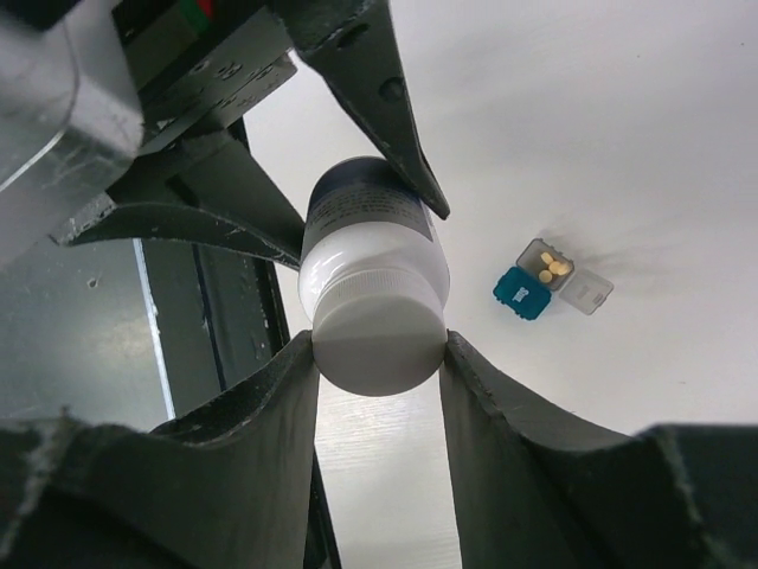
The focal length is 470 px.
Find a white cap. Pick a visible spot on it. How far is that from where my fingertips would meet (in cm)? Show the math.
Where the fingertips would meet: at (380, 339), depth ≈ 14.9 cm
White cap: at (380, 334), depth ≈ 13.0 cm
Forward = object depth - fingertip depth = 13.0 - 14.9 = -1.9 cm
Right of the fingertips ≈ 0.0 cm
Down from the fingertips ≈ -0.4 cm
Total distance = √(forward² + right² + down²) = √((-1.9)² + 0.0² + (-0.4)²) = 1.9 cm
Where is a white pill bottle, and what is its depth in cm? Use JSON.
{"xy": [374, 277], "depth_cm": 13.0}
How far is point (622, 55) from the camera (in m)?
0.36
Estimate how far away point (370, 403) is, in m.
0.42
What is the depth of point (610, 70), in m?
0.36
